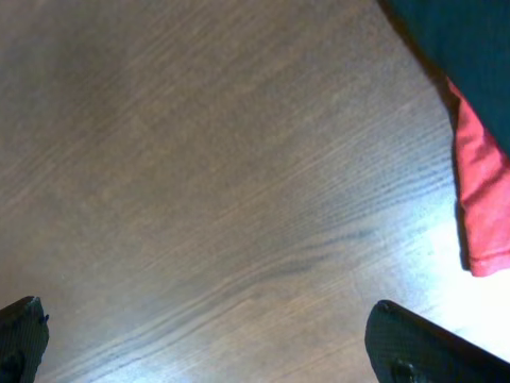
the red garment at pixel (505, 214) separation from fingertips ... 23.8 centimetres
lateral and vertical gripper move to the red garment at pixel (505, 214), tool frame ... 19.7 centimetres to the right / 3.7 centimetres down
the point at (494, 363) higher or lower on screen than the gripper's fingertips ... lower
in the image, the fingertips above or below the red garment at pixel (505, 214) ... below
